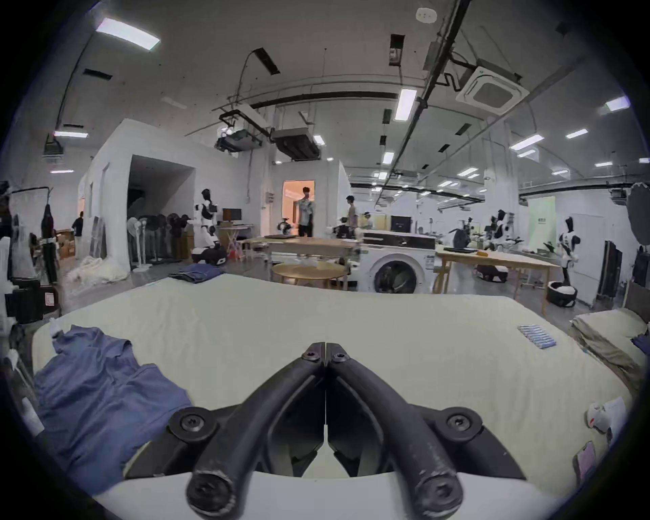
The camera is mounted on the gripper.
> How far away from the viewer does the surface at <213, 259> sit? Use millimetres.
around 3352 millimetres
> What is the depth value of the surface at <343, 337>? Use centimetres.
around 53.9 centimetres
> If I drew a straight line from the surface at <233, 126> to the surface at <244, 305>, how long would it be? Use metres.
around 5.771 metres
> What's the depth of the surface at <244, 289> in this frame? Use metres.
around 0.863 metres
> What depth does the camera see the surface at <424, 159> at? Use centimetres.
around 754.9 centimetres
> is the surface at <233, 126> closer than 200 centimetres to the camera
no
